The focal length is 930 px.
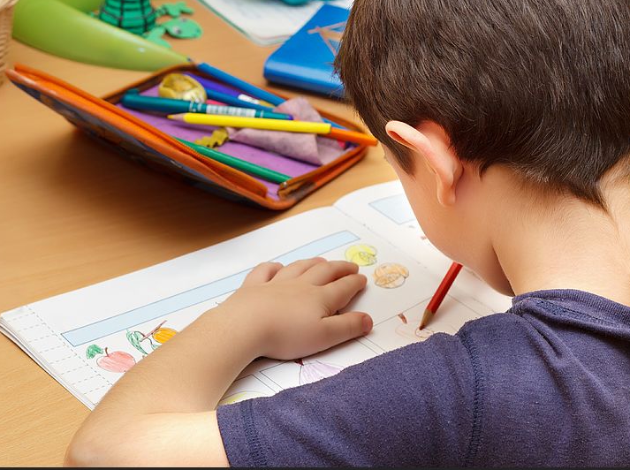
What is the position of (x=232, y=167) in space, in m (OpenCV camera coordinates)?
(-0.07, -0.06, 0.84)

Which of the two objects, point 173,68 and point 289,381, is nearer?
point 289,381

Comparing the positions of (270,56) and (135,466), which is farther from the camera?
(270,56)

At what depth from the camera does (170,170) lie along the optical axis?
2.78 feet

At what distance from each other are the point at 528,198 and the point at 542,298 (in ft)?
0.23

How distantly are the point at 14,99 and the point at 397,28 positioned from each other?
1.72 feet

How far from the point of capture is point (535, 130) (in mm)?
562

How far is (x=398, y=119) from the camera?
24.1 inches

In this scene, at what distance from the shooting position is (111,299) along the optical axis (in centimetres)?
71

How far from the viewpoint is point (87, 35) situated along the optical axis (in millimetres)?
1040

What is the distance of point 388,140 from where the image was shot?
636 mm

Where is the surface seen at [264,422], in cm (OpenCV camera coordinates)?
(-3, 10, 52)

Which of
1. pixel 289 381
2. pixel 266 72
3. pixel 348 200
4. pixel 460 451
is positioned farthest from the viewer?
pixel 266 72

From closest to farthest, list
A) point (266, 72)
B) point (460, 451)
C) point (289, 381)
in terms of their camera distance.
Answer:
point (460, 451) → point (289, 381) → point (266, 72)

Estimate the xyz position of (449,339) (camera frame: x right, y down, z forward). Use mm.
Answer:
(77, 60, 532)

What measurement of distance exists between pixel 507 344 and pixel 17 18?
0.78m

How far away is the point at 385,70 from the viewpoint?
61 cm

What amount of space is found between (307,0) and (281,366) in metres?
0.71

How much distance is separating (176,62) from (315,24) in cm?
19

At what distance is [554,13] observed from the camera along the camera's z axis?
0.56m

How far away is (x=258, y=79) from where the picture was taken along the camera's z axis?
105cm

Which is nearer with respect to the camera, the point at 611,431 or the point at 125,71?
the point at 611,431
